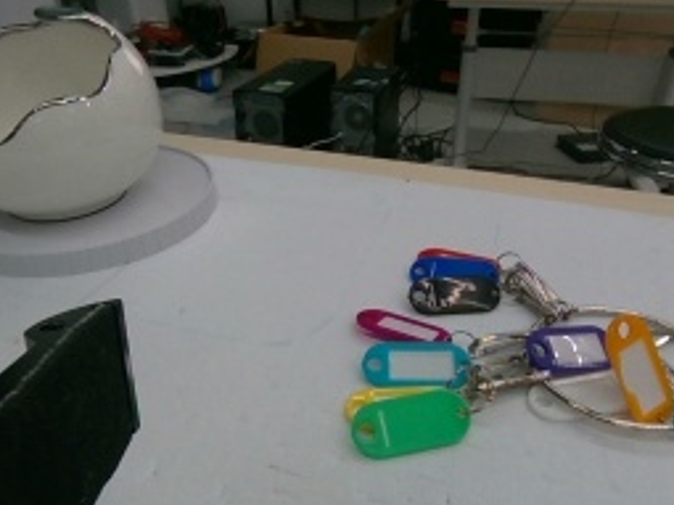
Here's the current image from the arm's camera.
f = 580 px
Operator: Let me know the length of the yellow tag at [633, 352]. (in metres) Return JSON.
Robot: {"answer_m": 0.045}
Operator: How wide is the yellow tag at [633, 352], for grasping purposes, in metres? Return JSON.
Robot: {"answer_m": 0.019}
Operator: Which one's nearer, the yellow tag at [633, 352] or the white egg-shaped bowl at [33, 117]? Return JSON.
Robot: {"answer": "yellow tag"}
